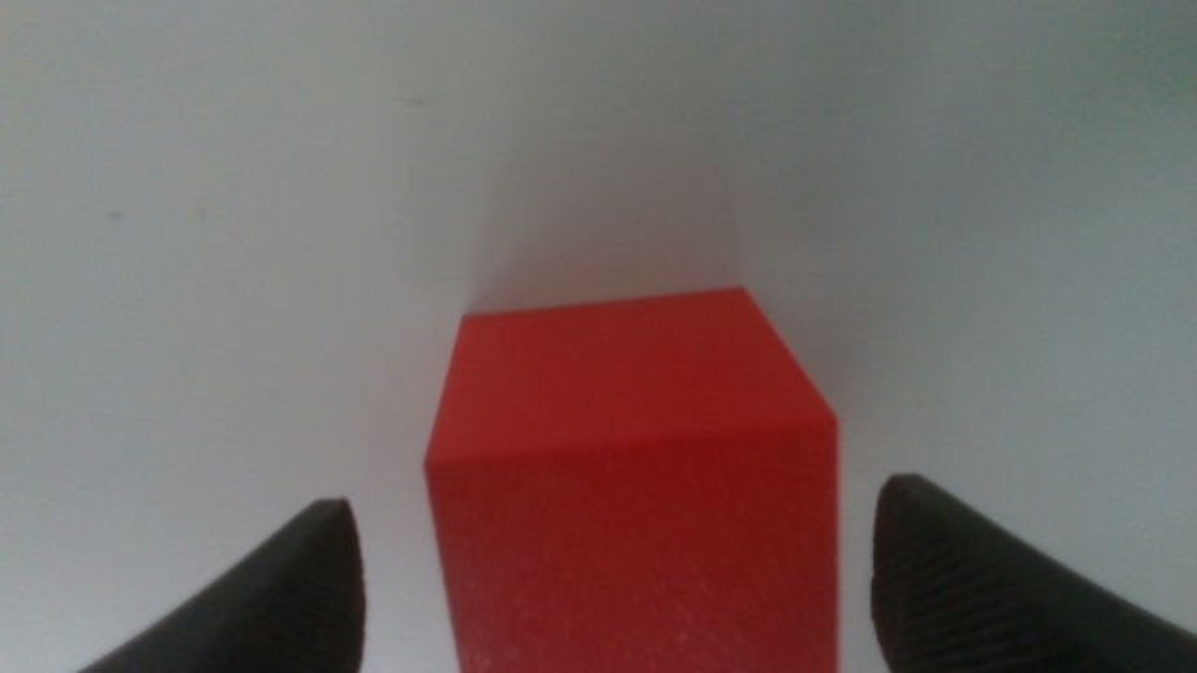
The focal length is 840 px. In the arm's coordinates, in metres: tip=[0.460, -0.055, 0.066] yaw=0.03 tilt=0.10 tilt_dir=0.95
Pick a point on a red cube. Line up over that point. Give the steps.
Red cube: at (633, 477)
Where the gripper would land: (634, 544)
Error right in the picture ≈ -0.001 m
Error up in the picture ≈ 0.017 m
Picture right, in the arm's axes = (cos(yaw), sin(yaw)) = (cos(0.03), sin(0.03)) = (1.000, 0.030)
Picture up, in the arm's axes = (-sin(yaw), cos(yaw)) = (-0.030, 1.000)
Move = error right × picture right + error up × picture up = -0.001 × (1.000, 0.030) + 0.017 × (-0.030, 1.000) = (-0.002, 0.017) m
Goal = tip + move = (0.460, -0.055) + (-0.002, 0.017) = (0.458, -0.038) m
Length of the move = √((-0.002)² + 0.017²) = 0.017 m
Already lined up (within 0.02 m)? 0.017 < 0.02, so yes
